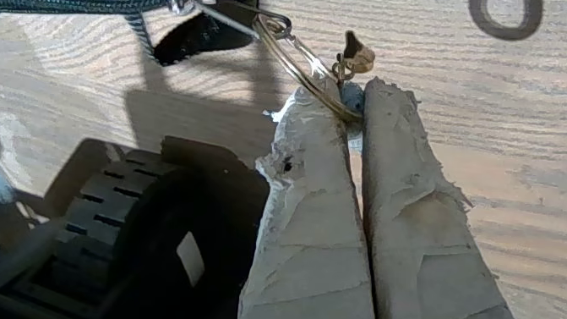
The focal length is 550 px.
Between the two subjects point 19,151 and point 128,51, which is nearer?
point 128,51

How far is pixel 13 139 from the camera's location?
23.85 inches

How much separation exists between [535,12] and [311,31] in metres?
0.130

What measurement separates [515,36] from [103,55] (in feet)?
1.020

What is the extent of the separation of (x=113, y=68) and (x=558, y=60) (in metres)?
0.329

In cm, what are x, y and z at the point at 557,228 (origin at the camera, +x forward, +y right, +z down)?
(35.4, 18.0, 4.5)

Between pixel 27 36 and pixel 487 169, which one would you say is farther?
pixel 27 36

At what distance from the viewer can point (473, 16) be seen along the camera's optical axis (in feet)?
0.933

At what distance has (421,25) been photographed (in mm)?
301

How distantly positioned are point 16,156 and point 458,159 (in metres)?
0.503

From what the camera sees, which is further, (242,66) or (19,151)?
(19,151)

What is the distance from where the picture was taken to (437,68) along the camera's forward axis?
0.314 metres

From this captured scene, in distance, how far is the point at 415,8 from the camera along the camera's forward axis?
29.6 centimetres

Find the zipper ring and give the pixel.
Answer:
(302, 64)

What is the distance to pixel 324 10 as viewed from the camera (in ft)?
1.058

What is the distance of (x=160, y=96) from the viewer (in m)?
0.442

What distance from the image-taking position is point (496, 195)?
0.357 meters

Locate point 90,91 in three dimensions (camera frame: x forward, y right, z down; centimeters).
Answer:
(48.2, -16.9, -6.0)
